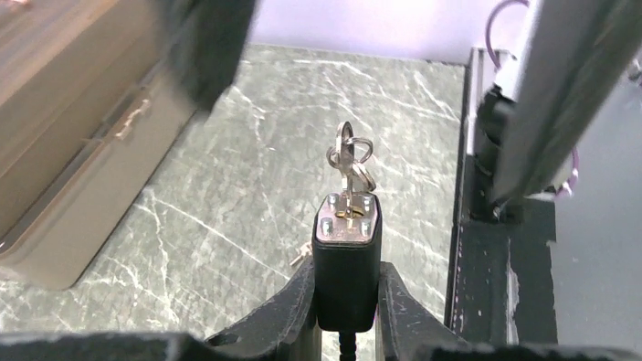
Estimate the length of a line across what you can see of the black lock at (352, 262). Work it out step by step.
True span ≈ 1.8 cm
Edge pixels: (313, 262), (380, 262)
Span in the image = 380 − 313 = 67 px
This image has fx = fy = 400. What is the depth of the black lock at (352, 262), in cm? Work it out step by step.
Depth = focal length × true span / span in the image = 400 × 1.8 / 67 = 10.7 cm
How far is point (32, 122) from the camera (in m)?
0.40
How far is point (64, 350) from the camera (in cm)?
3.4
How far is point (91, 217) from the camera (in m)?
0.47
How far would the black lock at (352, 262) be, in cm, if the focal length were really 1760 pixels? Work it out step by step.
Depth = focal length × true span / span in the image = 1760 × 1.8 / 67 = 47.3 cm
